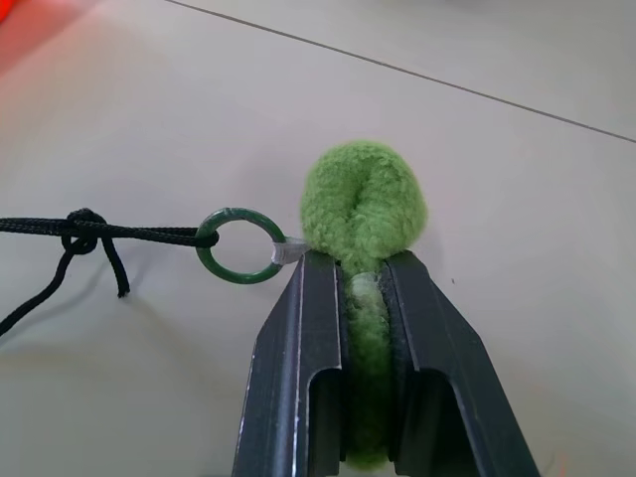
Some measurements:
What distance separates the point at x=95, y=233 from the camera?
9.9 cm
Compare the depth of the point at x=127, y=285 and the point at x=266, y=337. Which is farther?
the point at x=127, y=285
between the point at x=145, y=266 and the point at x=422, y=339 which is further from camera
the point at x=145, y=266
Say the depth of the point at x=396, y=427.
6.3 cm
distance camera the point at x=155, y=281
11.8 cm
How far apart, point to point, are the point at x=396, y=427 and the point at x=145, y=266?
8.9 cm
